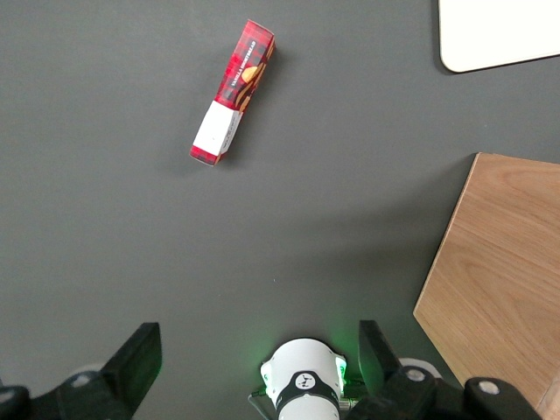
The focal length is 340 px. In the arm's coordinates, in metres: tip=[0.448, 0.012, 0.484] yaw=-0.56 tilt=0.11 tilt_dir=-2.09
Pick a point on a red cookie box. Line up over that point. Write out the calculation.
Red cookie box: at (234, 94)
Going straight down, the gripper lands at: (272, 173)
Gap right in the image ≈ -0.053 m
Gap up in the image ≈ 0.132 m
Image right, in the arm's axes = (cos(yaw), sin(yaw)) = (cos(-0.56), sin(-0.56)) = (0.847, -0.531)
Image up, in the arm's axes = (-sin(yaw), cos(yaw)) = (0.531, 0.847)
Move = gap right × image right + gap up × image up = -0.053 × (0.847, -0.531) + 0.132 × (0.531, 0.847) = (0.025, 0.140) m
New position = tip + move = (0.448, 0.012) + (0.025, 0.140) = (0.473, 0.152) m
Distance to move = √(0.025² + 0.140²) = 0.142 m
Lined up before the move (within 0.02 m)? 0.142 ≥ 0.02, so no
